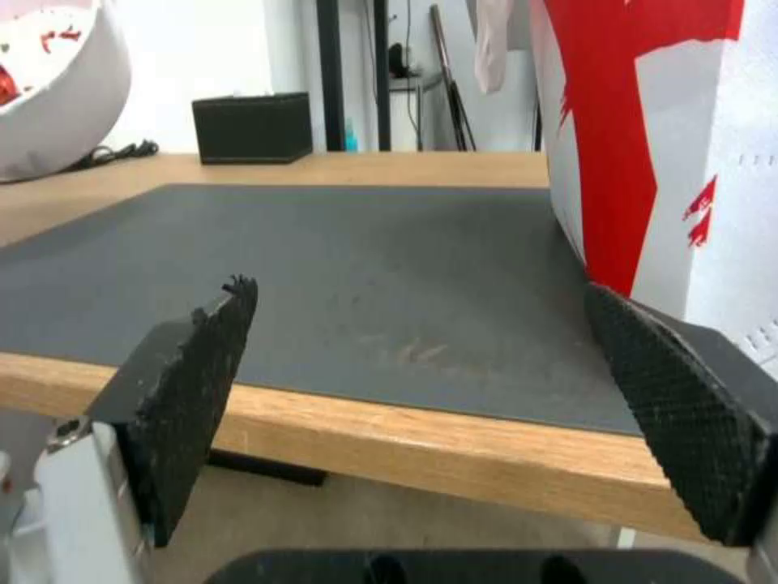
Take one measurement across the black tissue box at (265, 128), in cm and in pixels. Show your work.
Actual size ≈ 22.5 cm
Edge pixels: (197, 133), (310, 126)
Size in the image = √((310 − 197)² + (133 − 126)²) = 113 px
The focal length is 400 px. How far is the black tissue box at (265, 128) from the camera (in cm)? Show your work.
Distance from the camera = focal length × actual size / size in the image = 400 × 22.5 / 113 = 79.6 cm
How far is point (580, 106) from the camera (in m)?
0.235
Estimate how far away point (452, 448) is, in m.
0.209
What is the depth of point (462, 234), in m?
0.424
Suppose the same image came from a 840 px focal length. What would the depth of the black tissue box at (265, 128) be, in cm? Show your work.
Distance from the camera = focal length × actual size / size in the image = 840 × 22.5 / 113 = 167.3 cm
